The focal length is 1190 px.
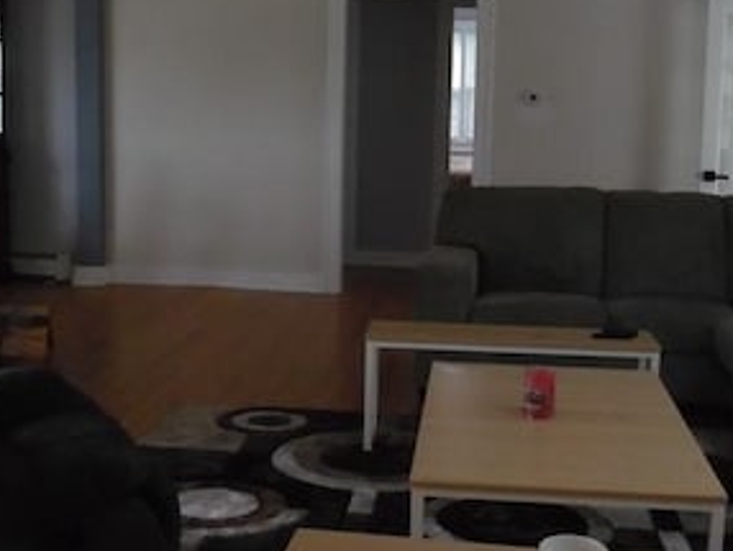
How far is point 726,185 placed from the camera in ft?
23.1

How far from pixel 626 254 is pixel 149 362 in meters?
2.26

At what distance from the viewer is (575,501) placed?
274 centimetres

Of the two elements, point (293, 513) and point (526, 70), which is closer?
point (293, 513)

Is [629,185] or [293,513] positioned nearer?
[293,513]

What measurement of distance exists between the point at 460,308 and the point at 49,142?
12.7ft

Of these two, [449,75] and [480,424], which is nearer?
[480,424]

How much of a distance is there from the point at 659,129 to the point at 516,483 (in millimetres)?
4989

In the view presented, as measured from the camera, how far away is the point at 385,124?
861 cm

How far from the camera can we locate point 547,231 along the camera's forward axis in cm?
535

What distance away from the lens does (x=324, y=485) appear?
3.92 m

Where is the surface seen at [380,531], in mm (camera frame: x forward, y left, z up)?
(3547, -42, -752)

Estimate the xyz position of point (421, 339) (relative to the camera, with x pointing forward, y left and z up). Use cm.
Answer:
(426, -20, -23)

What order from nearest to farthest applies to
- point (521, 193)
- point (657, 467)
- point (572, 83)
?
1. point (657, 467)
2. point (521, 193)
3. point (572, 83)

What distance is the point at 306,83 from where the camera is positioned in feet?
24.4

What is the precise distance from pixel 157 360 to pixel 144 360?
0.06m

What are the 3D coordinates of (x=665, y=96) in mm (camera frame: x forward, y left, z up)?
(7319, -1841, 1107)

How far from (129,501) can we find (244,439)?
1.73 meters

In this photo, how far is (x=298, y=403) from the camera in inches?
194

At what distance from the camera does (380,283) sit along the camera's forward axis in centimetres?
791

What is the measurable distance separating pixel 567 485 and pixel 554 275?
102 inches

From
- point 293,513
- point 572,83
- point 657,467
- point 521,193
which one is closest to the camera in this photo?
point 657,467

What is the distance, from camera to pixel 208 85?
7.52 meters
